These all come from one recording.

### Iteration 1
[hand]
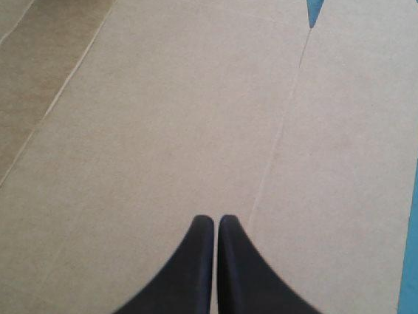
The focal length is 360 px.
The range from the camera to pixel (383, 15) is 321 mm.
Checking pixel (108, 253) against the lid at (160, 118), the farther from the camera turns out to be the lid at (160, 118).

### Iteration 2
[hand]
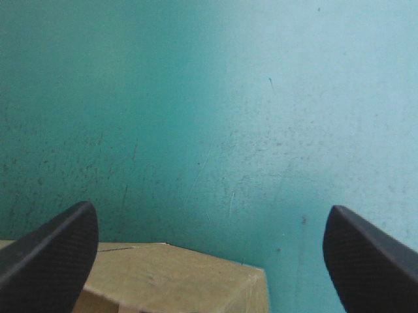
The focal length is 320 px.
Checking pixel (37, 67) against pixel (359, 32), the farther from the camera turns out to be pixel (37, 67).
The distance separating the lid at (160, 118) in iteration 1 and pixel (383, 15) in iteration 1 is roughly 218 mm.

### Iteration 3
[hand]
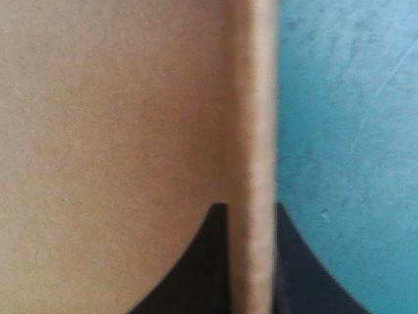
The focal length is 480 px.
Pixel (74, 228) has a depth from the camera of 192 mm.
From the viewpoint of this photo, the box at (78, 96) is 176 mm away.
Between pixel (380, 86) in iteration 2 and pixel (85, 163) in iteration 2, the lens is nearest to pixel (380, 86) in iteration 2.
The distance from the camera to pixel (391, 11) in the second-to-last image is 317 mm.
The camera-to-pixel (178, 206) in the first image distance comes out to 265 mm.
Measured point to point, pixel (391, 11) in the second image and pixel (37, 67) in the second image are 419 mm apart.
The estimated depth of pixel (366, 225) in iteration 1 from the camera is 249 mm.
